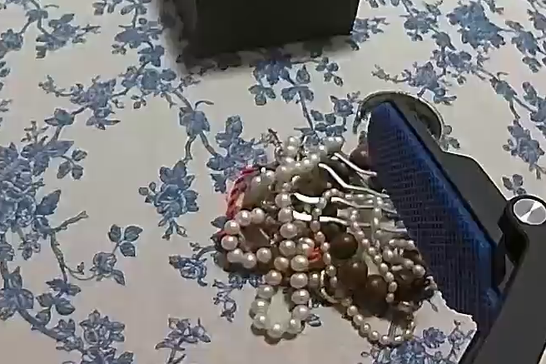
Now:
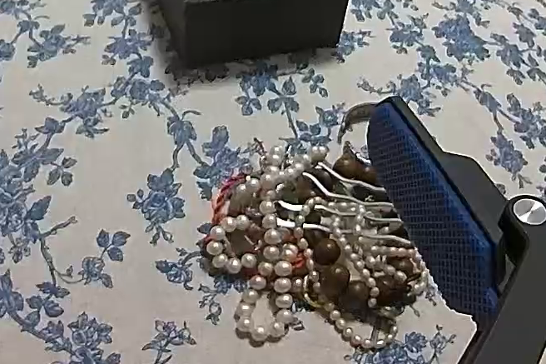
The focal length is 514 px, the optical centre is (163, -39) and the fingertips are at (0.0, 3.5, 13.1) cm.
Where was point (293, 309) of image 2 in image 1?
[310, 305]
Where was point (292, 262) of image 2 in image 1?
[308, 257]
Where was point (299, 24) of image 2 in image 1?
[312, 11]
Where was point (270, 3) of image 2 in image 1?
out of view
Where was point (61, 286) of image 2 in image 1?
[72, 283]
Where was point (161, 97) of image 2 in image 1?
[173, 87]
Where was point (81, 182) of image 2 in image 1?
[92, 175]
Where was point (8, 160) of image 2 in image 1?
[17, 153]
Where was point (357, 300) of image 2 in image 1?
[375, 295]
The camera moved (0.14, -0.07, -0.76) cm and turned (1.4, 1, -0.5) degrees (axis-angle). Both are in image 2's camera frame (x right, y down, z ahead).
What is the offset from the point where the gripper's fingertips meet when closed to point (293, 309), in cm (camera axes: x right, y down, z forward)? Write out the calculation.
Same point in image 1: (310, 305)
Lens distortion: too large to triangulate
Depth by eye ≈ 19.5 cm
Right of the camera ≈ 6.1 cm
Down from the camera ≈ 16.4 cm
Offset = (right, down, depth) − fingertips = (6.1, 16.4, 19.5) − (0.0, 3.5, 13.1) = (6.1, 12.9, 6.4) cm
Would the fingertips close on that exact spot? no
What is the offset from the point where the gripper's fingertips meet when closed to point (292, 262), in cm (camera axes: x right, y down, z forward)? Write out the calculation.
Same point in image 1: (308, 257)
Lens distortion: too large to triangulate
Depth by eye ≈ 20.8 cm
Right of the camera ≈ 6.1 cm
Down from the camera ≈ 14.3 cm
Offset = (right, down, depth) − fingertips = (6.1, 14.3, 20.8) − (0.0, 3.5, 13.1) = (6.1, 10.8, 7.7) cm
Would the fingertips close on that exact spot? no
